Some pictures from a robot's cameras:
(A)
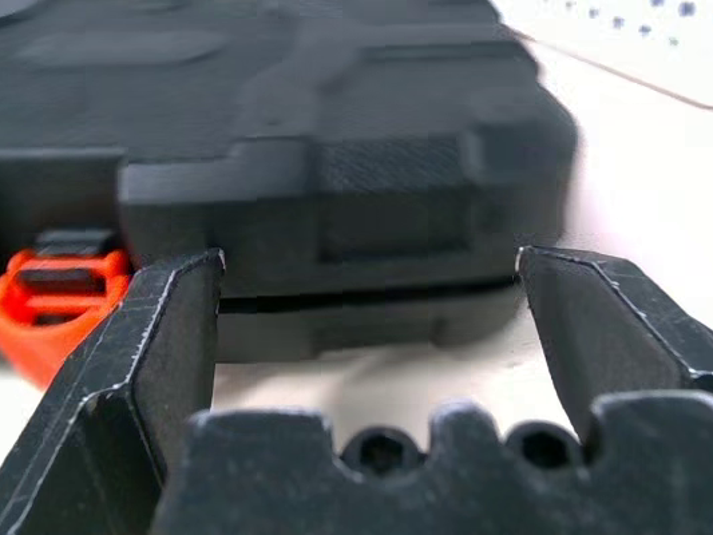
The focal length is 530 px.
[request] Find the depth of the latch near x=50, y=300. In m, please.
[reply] ~0.110 m
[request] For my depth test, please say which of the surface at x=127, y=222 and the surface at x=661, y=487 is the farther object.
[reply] The surface at x=127, y=222
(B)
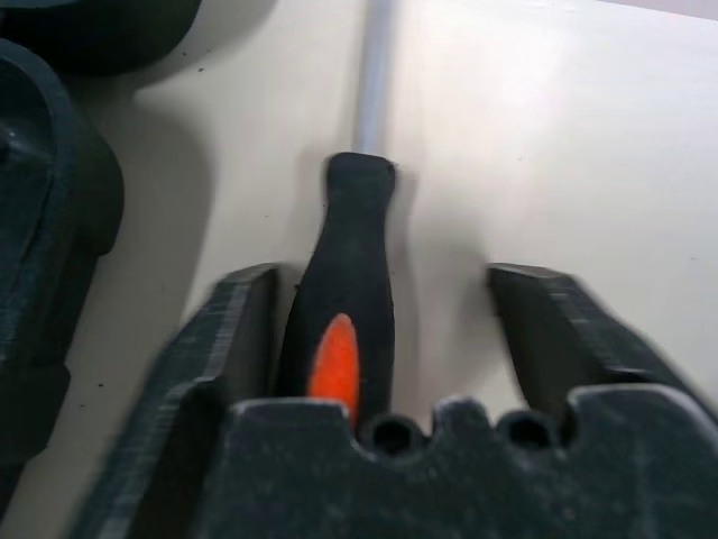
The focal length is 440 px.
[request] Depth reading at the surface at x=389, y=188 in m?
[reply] ~0.113 m
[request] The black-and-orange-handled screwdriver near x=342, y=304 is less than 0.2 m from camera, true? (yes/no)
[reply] Yes
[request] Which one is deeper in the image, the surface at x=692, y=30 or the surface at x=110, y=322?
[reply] The surface at x=692, y=30
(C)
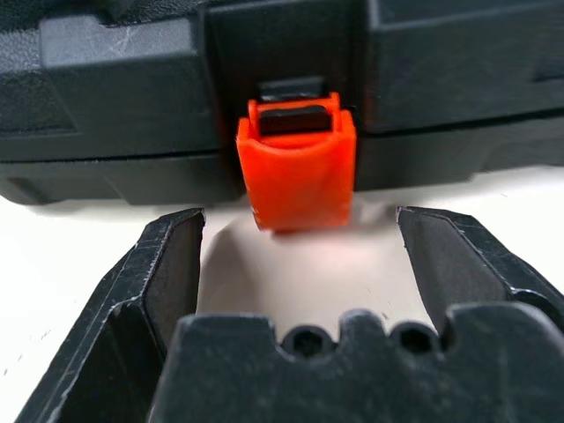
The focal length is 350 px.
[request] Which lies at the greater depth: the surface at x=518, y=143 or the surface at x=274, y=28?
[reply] The surface at x=518, y=143
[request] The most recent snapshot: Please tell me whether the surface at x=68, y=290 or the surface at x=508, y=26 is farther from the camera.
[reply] The surface at x=68, y=290
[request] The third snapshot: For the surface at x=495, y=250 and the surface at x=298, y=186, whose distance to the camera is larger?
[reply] The surface at x=298, y=186
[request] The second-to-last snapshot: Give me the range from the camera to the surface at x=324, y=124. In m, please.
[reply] ~0.123 m
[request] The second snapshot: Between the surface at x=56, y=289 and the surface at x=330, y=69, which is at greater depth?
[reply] The surface at x=330, y=69
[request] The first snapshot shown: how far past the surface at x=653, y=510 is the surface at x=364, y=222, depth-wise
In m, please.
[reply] ~0.066 m
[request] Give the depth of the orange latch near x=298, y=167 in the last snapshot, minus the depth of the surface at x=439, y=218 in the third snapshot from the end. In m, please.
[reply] -0.027 m
